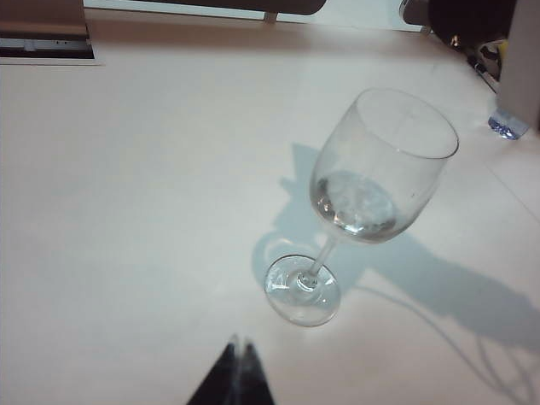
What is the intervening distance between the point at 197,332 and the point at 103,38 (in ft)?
1.463

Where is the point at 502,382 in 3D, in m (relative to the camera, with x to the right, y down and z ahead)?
(0.216, 0.167, 0.356)

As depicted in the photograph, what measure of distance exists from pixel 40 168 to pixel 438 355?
16.47 inches

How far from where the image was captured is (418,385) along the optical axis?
0.334 meters

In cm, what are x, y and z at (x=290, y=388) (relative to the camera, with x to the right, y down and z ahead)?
(1.6, 14.6, 30.6)

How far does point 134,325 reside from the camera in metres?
0.308

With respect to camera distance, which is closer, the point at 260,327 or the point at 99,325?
the point at 99,325

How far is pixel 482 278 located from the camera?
17.14 inches

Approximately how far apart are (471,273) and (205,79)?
425 mm

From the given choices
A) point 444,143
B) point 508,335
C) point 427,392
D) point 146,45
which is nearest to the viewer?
point 444,143

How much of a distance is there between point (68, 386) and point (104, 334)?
0.134 ft

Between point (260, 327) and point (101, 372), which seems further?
point (260, 327)

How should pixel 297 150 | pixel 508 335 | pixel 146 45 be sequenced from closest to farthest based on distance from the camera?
pixel 508 335, pixel 297 150, pixel 146 45

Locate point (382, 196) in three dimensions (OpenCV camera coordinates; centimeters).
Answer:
(6.7, -0.4, 22.8)

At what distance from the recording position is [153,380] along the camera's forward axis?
286 mm

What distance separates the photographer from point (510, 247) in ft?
1.586

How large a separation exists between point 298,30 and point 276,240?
0.494 metres

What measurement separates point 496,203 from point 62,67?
59.9 cm

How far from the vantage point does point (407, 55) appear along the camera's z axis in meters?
0.787

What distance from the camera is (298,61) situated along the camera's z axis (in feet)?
2.143

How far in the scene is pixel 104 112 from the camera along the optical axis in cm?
45.6

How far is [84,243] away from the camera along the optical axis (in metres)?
0.342

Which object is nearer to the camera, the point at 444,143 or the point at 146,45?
the point at 444,143
